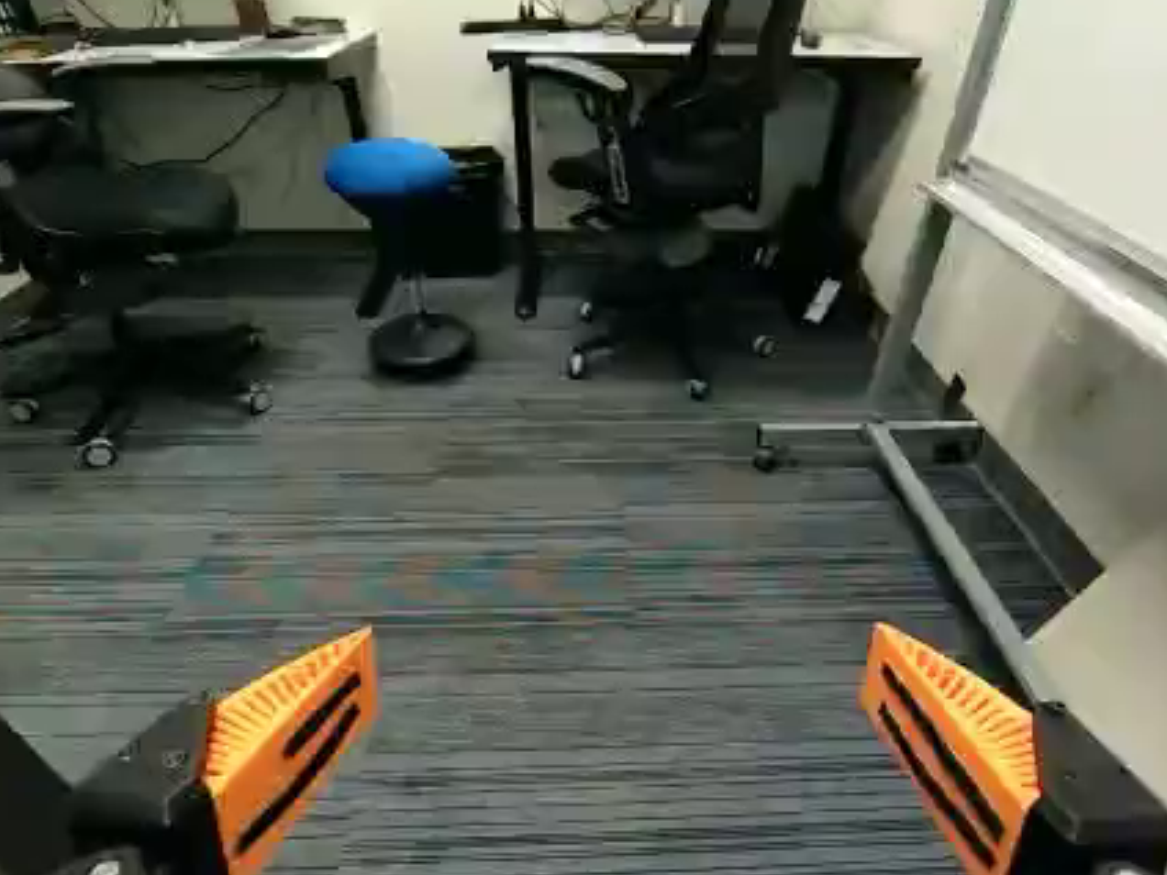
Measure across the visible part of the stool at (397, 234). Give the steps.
Actual size ≈ 62.6 cm
Edge pixels: (386, 138), (414, 378)
Apparent size = √((414 - 386)² + (378 - 138)²) = 242 px
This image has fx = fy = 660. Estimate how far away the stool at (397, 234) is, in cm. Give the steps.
Distance = focal length × actual size / apparent size = 660 × 62.6 / 242 = 170.7 cm
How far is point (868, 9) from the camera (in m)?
2.21
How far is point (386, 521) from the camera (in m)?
1.51
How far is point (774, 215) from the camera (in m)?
2.59
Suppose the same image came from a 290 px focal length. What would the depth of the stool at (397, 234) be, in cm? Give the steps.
Distance = focal length × actual size / apparent size = 290 × 62.6 / 242 = 75.0 cm
